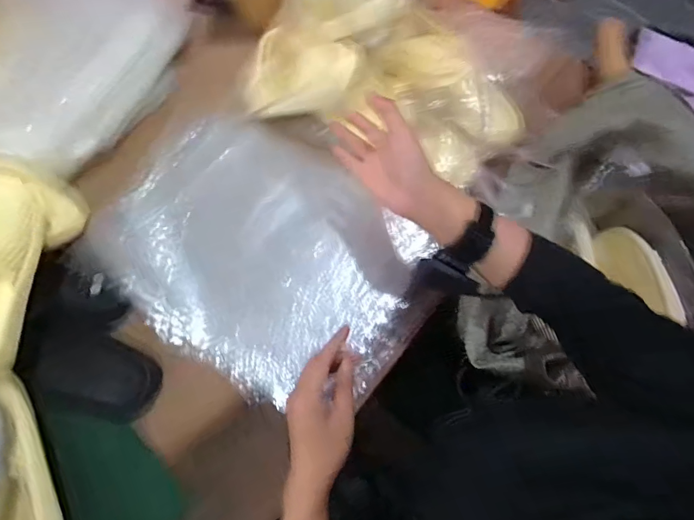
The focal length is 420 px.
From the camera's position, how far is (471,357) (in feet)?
1.684

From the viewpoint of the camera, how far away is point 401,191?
413mm

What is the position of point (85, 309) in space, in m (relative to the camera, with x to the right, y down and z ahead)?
(-0.334, 0.064, 0.576)

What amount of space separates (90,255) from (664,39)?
0.990 metres

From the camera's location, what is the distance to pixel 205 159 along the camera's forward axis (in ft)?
2.122

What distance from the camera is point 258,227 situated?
62.2 centimetres

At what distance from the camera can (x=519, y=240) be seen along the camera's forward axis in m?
0.411

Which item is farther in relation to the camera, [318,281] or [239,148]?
[239,148]

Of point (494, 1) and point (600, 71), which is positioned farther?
point (494, 1)

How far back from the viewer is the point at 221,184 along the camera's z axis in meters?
0.645

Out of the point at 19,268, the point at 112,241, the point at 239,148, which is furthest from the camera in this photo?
the point at 239,148

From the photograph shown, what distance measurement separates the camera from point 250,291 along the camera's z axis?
0.591 meters

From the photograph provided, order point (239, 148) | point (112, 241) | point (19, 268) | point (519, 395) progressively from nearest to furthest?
point (519, 395)
point (19, 268)
point (112, 241)
point (239, 148)

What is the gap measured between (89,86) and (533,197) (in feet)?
2.151

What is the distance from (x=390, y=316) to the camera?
21.76 inches

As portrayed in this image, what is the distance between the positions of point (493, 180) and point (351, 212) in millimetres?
196

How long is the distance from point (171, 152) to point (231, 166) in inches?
3.30

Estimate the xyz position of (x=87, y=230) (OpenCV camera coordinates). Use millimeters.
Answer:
(-337, -39, 587)

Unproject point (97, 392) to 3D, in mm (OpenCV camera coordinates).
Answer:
(-306, 164, 553)

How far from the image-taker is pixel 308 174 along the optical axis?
1.988ft

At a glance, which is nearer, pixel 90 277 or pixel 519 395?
pixel 519 395

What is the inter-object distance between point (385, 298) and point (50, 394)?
0.420 meters

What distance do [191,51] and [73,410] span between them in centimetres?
54.6
